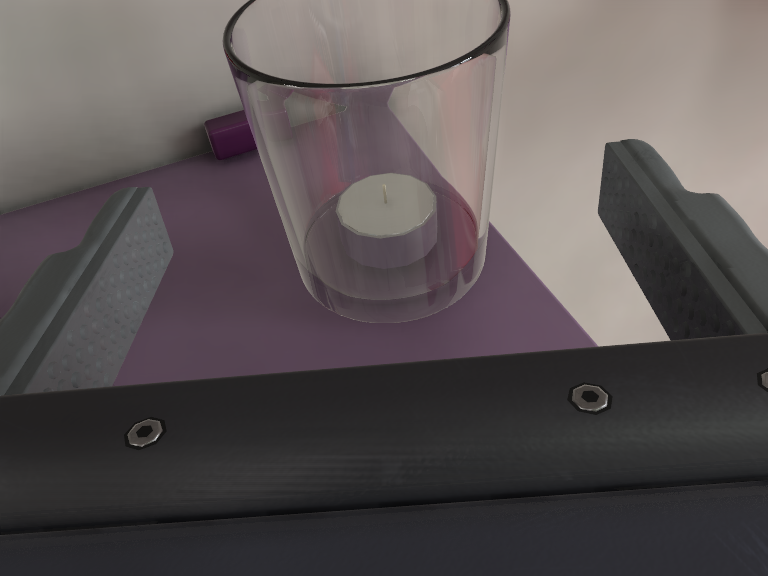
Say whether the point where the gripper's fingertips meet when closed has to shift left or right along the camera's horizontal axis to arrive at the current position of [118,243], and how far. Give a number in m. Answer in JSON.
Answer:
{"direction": "left", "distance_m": 0.056}

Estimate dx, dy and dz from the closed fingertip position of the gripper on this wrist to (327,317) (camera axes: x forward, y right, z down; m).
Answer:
(0.063, -0.019, 0.033)

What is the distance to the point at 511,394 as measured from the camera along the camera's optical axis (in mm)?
73

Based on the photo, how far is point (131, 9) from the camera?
25.6 cm

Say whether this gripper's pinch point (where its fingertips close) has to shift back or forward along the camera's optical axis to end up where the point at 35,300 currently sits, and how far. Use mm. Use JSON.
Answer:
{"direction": "back", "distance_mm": 41}

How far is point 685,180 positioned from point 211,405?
0.476 metres

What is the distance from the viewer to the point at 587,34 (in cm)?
35.2

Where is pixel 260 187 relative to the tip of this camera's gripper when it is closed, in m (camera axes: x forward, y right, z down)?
(0.120, -0.053, -0.022)

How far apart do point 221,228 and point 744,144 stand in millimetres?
402

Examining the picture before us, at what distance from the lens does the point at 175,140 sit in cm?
29.9

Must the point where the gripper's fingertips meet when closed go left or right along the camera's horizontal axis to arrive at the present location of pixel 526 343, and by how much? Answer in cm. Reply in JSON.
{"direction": "right", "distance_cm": 4.8}

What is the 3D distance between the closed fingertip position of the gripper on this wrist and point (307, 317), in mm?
76

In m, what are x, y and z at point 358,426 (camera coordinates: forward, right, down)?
(0.071, -0.003, 0.015)

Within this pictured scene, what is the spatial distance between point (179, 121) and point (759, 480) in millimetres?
282

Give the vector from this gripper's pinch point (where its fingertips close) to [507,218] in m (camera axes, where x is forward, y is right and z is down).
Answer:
(0.262, 0.083, -0.024)

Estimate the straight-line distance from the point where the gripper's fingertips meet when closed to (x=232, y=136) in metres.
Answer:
0.155

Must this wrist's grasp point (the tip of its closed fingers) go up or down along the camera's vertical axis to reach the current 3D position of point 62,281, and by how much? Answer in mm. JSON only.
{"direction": "down", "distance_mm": 21}

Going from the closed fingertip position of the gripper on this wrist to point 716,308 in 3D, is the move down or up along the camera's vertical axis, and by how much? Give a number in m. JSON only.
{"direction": "down", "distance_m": 0.026}

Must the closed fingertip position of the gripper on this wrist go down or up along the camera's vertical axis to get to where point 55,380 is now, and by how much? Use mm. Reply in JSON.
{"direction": "down", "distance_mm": 38}

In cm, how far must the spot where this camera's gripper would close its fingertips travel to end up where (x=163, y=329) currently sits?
10.8
